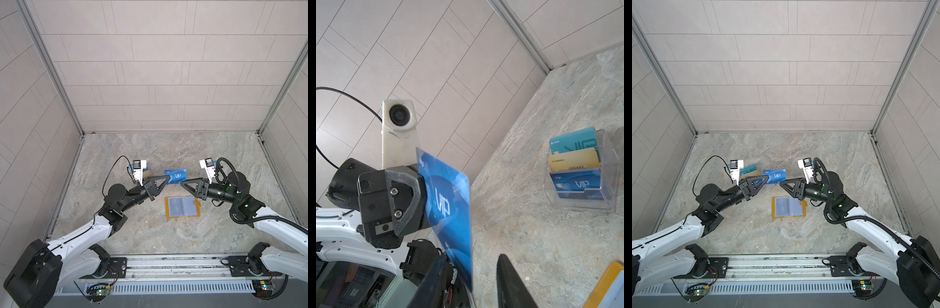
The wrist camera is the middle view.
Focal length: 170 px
For the stand at <610, 171> versus the teal card at <575, 140>, closer to the camera is the stand.
Edge to edge, the gold card at <575, 160> spans 3.3cm.
The distance of the teal card at <575, 140> from the gold card at <575, 160> is about 3.7cm.
